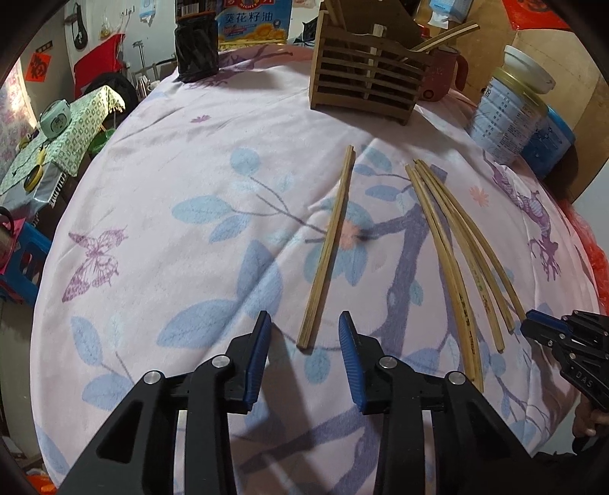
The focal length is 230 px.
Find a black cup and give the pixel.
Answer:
[196, 47]

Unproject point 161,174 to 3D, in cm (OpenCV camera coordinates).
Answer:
(-12.9, -7.6, 17.2)

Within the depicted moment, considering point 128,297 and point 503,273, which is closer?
point 128,297

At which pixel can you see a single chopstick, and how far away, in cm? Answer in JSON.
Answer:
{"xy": [328, 251], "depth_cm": 15.4}

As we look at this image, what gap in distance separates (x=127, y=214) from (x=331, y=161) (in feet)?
0.609

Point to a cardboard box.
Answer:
[252,23]

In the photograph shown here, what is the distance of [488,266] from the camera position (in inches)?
6.71

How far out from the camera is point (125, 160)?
0.174 m

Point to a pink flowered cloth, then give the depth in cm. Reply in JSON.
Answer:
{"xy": [171, 160], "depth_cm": 18.2}

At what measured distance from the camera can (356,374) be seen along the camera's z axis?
0.074 m

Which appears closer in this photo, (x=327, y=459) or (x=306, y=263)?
(x=327, y=459)

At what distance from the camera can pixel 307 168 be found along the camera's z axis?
0.194 m

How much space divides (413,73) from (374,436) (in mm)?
362

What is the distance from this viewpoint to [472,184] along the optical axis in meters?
0.230

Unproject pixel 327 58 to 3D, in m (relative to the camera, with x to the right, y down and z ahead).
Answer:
(0.025, -0.229, 0.194)

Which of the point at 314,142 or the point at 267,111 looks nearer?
the point at 314,142

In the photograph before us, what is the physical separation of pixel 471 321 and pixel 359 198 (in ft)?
0.433

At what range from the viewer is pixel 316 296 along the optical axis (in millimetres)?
138

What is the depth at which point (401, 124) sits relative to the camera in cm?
27.3

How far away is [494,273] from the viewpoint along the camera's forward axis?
0.168 m

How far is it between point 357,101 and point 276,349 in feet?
0.960

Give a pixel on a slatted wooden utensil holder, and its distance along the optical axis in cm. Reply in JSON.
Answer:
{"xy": [365, 79], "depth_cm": 21.7}
